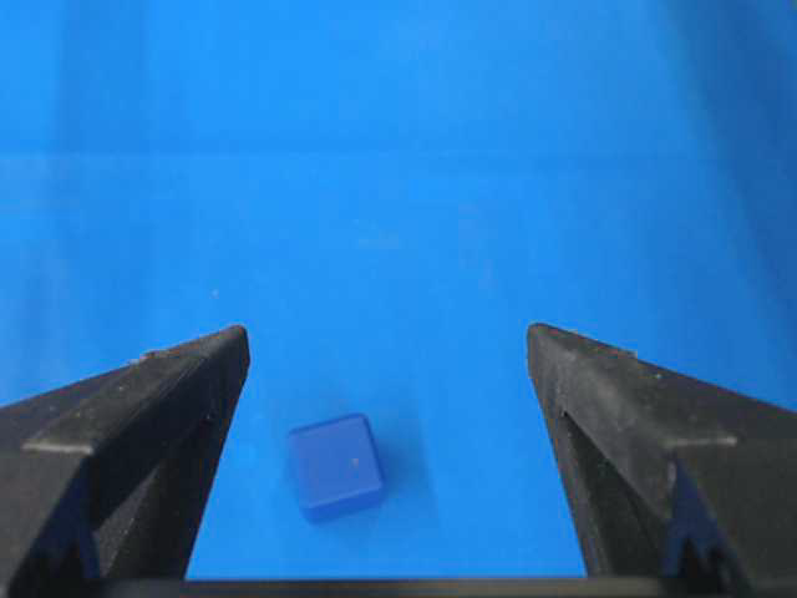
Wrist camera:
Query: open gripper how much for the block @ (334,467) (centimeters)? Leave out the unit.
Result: 4.0
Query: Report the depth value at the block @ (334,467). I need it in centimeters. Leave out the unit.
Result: 37.7
